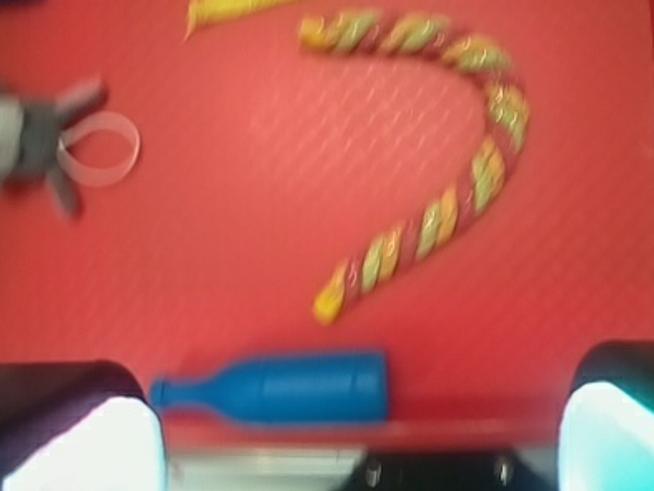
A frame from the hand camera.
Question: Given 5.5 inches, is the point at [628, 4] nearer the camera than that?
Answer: No

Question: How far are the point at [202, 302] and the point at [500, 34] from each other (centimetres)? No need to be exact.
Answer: Around 19 centimetres

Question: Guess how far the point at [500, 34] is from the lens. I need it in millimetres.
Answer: Around 250 millimetres

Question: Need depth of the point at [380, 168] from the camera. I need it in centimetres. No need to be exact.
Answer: Around 26 centimetres

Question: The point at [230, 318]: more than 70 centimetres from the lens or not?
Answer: No

